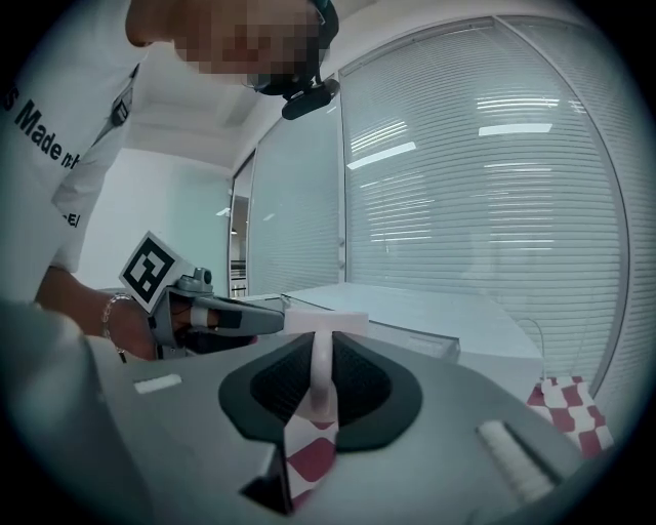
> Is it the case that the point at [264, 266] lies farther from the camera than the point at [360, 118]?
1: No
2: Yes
2
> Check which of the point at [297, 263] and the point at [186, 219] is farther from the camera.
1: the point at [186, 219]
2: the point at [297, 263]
1
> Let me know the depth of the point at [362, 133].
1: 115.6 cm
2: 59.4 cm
2
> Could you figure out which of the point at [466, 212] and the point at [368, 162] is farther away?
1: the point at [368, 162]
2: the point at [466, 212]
1
